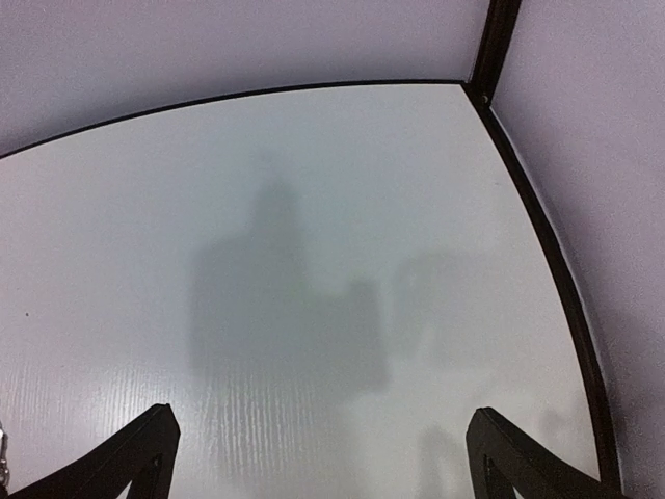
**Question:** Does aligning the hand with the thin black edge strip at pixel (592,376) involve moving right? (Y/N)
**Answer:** Y

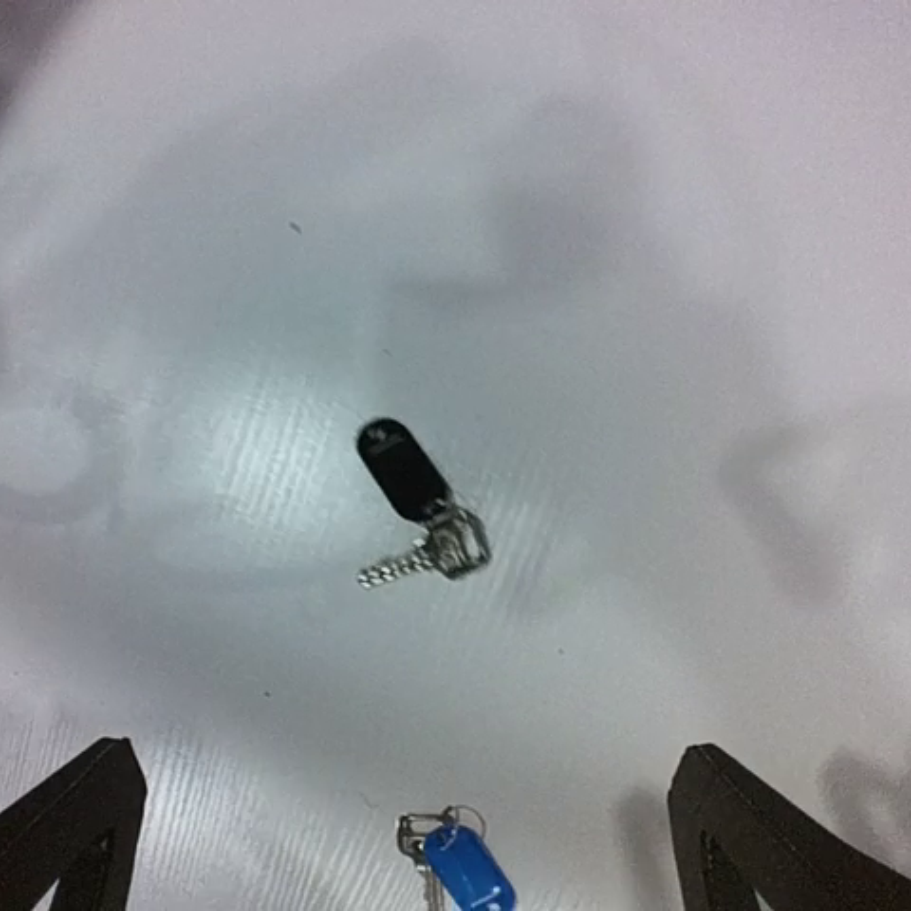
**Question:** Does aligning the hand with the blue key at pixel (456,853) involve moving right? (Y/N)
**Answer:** Y

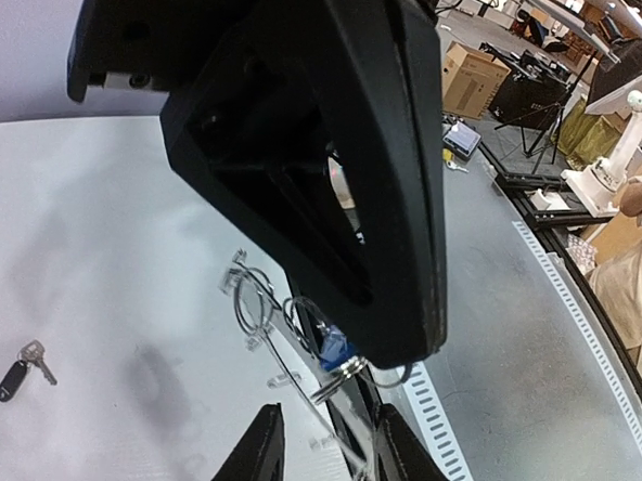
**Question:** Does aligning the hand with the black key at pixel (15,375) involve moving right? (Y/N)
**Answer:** N

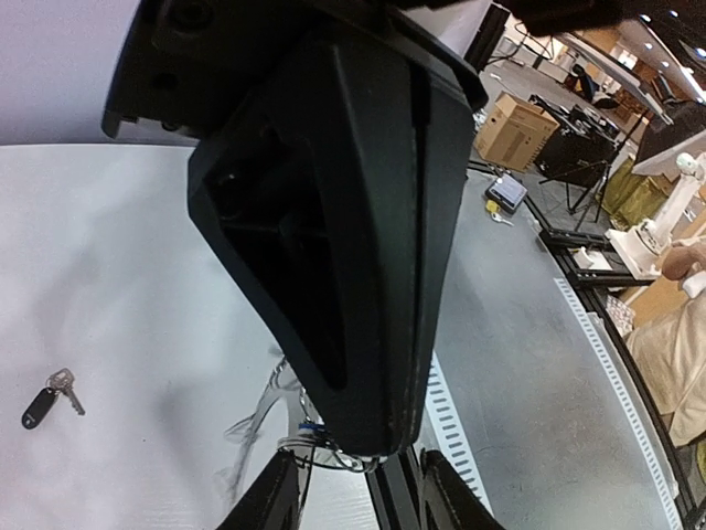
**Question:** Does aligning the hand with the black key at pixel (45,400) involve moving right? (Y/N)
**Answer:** N

